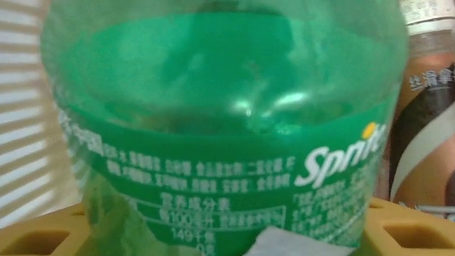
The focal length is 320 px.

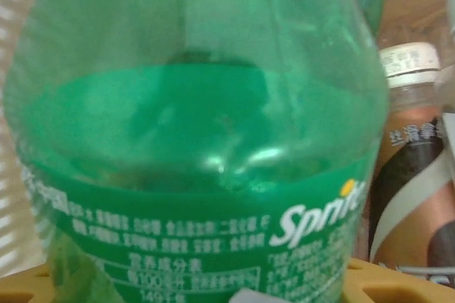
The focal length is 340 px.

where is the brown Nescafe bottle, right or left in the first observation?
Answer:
right
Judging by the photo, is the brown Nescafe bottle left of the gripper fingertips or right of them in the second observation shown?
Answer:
right
